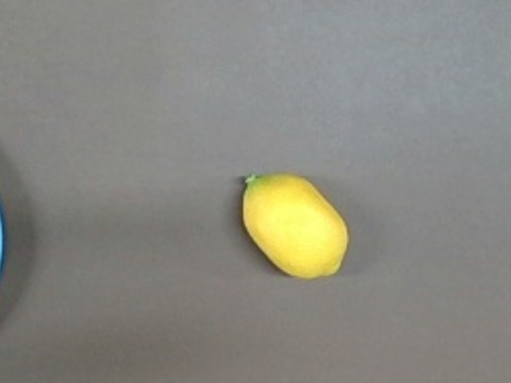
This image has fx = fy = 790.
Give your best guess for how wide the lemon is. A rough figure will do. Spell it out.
Six centimetres

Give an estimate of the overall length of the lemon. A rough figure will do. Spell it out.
Nine centimetres

